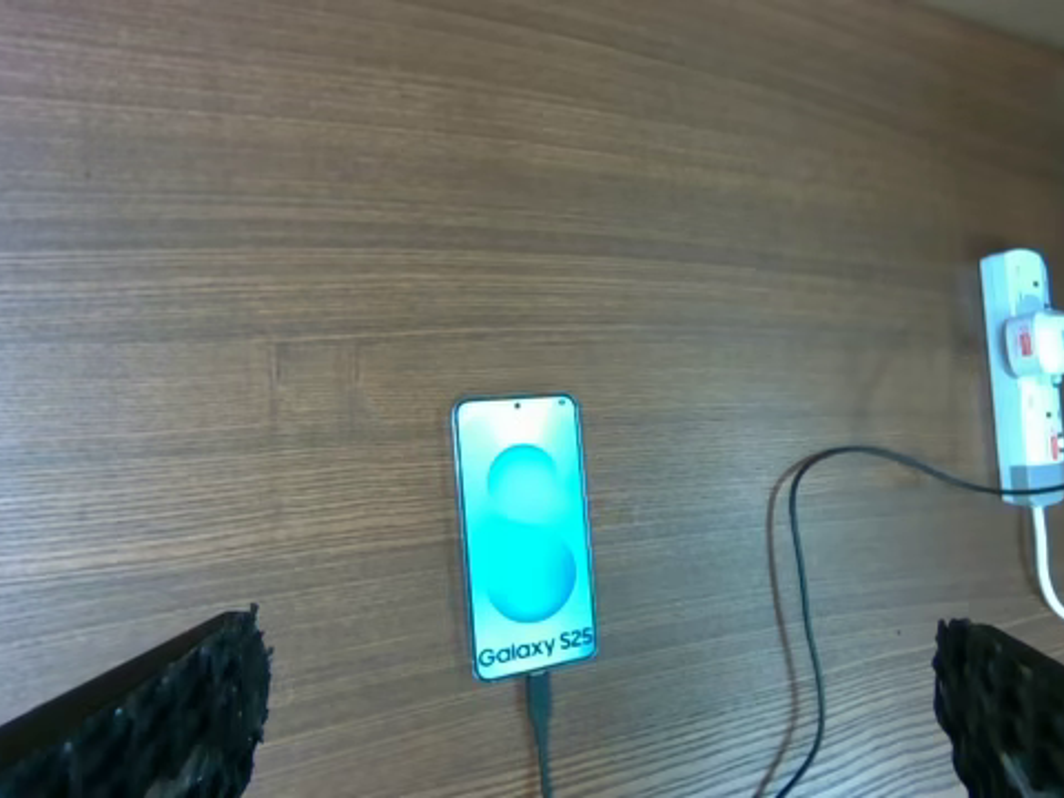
Prompt: When passing the white plug over to the phone, does the object travel rightward in the photo?
1. yes 2. no
Response: 2

Prompt: Moving the white plug only sideways to close the gap with the phone, does it go right or left?
1. right 2. left
Response: 2

